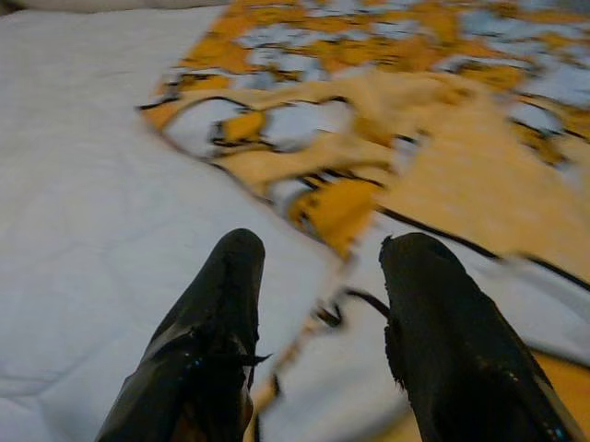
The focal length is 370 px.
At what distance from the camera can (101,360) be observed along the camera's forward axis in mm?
274

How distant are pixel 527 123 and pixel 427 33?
395 millimetres

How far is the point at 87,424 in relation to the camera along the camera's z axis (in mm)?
257

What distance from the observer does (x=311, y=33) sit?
787mm

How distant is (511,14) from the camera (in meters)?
0.85

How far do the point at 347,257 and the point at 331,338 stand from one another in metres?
0.07

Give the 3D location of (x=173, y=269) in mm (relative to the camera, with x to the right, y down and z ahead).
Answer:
(-105, 45, 323)

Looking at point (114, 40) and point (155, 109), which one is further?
point (114, 40)

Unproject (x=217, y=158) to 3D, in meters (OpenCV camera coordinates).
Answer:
(-0.088, -0.067, 0.423)

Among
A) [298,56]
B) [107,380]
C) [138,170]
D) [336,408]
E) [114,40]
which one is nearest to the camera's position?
[336,408]

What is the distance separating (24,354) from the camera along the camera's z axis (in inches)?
10.99

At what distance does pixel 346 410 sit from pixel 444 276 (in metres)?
0.17

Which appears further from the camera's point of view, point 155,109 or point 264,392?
point 155,109

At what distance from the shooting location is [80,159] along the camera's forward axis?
1.519 ft

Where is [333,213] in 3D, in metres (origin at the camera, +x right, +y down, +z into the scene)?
(0.034, -0.004, 0.325)

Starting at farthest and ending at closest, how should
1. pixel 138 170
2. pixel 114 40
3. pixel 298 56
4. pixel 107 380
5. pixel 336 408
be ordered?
pixel 114 40
pixel 298 56
pixel 138 170
pixel 107 380
pixel 336 408

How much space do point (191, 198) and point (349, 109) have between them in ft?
0.65

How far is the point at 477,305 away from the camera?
70mm

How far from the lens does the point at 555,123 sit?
43.3 centimetres

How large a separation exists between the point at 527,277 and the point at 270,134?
285 mm

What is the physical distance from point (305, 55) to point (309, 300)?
0.53 meters

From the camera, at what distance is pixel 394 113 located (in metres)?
0.40

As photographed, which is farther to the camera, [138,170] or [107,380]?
[138,170]
